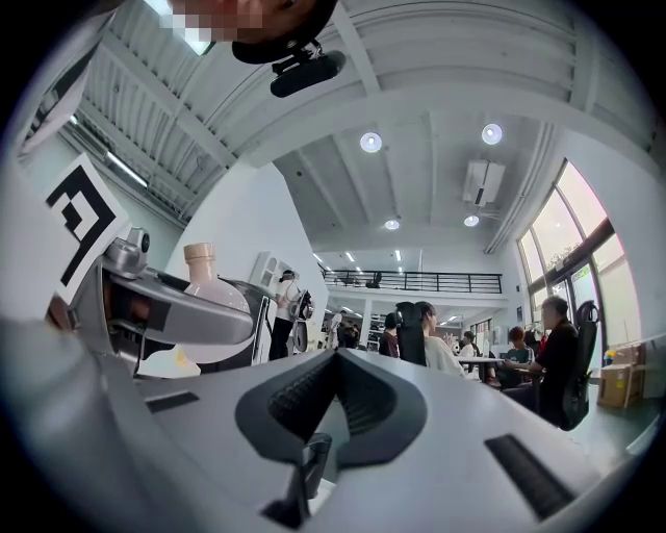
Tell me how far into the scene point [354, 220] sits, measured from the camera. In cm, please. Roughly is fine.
I'd say 726 centimetres.
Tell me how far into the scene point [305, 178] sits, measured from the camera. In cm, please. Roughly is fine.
I'd say 547 centimetres.
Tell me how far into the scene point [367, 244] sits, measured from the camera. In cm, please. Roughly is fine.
I'd say 698 centimetres.
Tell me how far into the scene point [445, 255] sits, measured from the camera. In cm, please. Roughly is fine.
I'd say 561 centimetres.
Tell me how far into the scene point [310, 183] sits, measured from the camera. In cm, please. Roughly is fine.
I'd say 565 centimetres.
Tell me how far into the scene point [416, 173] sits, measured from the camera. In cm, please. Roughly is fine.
I'd say 447 centimetres.
